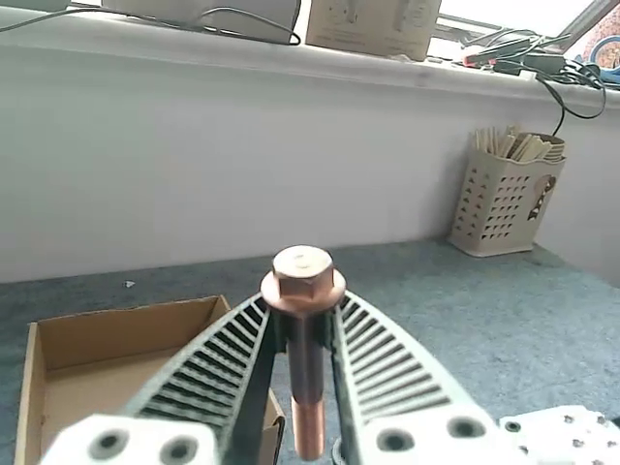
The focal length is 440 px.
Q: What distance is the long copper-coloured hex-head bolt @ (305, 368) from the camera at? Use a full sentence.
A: The distance from the camera to the long copper-coloured hex-head bolt @ (305, 368) is 12.5 centimetres.
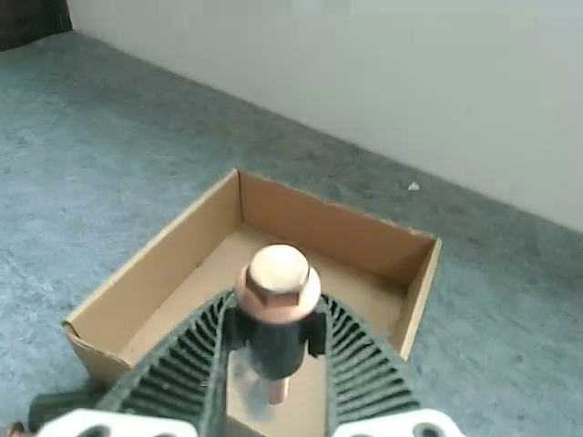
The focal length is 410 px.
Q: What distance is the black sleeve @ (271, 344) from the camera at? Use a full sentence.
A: The distance from the camera to the black sleeve @ (271, 344) is 11.2 centimetres.
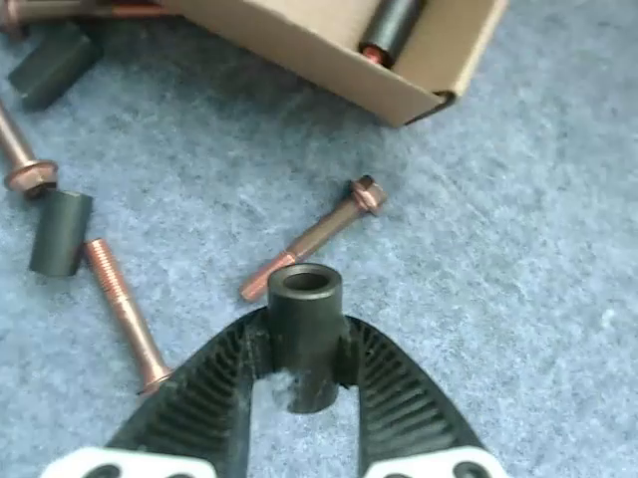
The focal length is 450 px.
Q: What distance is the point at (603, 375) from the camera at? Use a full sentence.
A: The distance from the camera to the point at (603, 375) is 21.3 centimetres.
